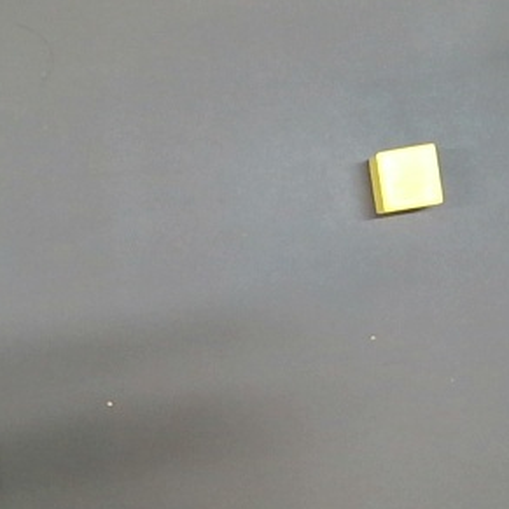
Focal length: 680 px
<question>For a 30 mm opening, is the yellow block @ (x=406, y=174) narrow enough?</question>
<answer>no</answer>
